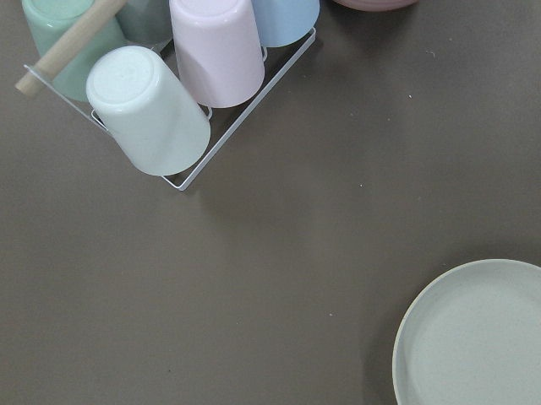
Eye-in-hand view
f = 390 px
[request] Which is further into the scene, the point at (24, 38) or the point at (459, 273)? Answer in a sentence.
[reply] Of the point at (24, 38) and the point at (459, 273), the one farther from the camera is the point at (24, 38).
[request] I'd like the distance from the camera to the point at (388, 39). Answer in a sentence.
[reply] Relative to the camera, the point at (388, 39) sits at a depth of 16.7 in.
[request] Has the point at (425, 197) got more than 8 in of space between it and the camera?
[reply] Yes
